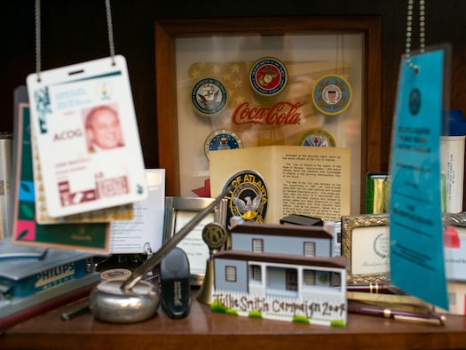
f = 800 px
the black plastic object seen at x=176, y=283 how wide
3.0 centimeters.
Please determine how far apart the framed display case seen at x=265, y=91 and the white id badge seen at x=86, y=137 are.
29.8 centimeters.
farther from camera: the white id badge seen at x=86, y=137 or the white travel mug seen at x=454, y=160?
The white travel mug.
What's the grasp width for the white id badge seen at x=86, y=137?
9.9 centimeters.
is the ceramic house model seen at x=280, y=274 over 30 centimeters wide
No.
